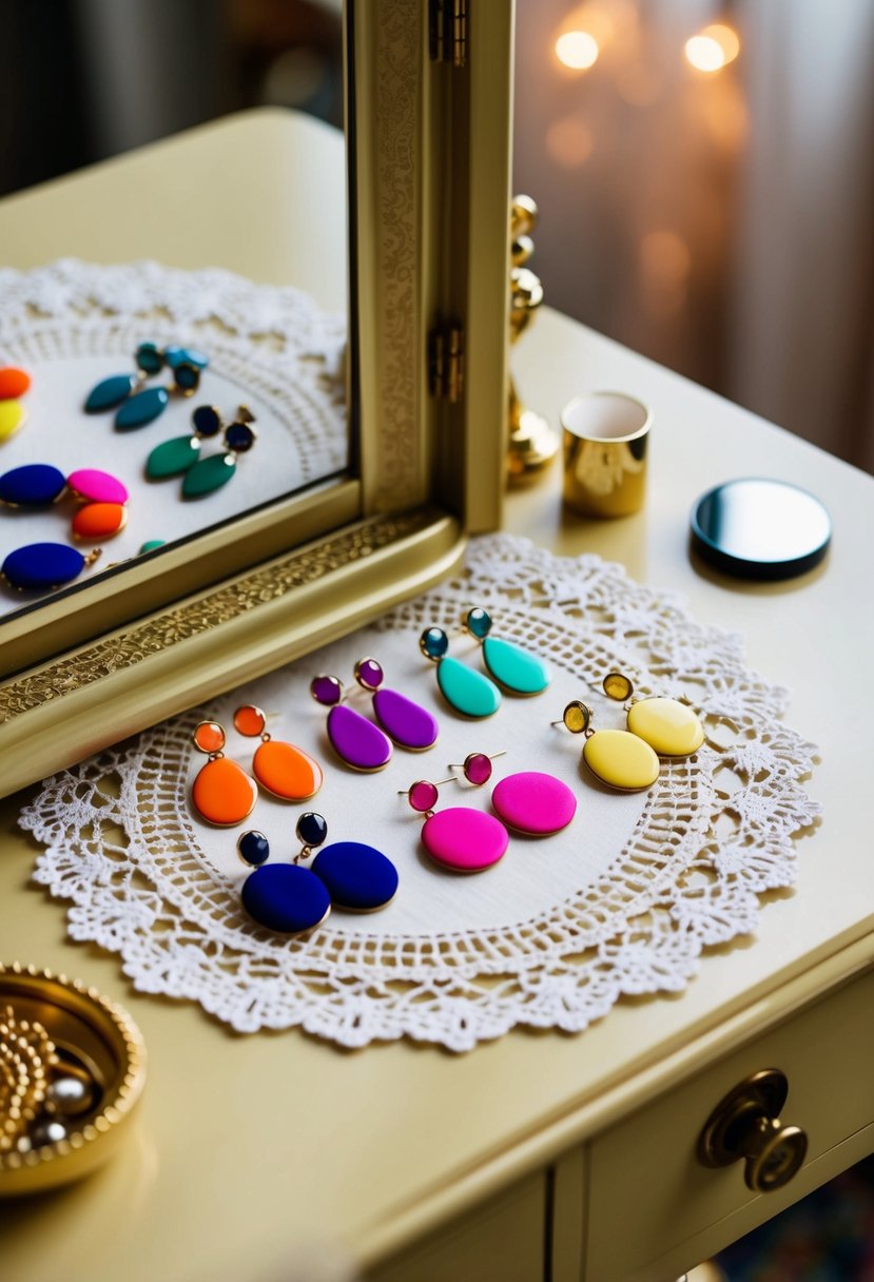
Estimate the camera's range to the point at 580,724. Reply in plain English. About 82.7 cm.
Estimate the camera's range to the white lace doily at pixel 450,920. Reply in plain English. About 76.2 cm.
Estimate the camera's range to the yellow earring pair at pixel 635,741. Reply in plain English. About 81.9 cm.
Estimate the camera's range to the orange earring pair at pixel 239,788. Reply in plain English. About 80.5 cm.
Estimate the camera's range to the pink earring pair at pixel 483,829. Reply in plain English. About 78.5 cm.
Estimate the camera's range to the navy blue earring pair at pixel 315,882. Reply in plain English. About 76.4 cm.
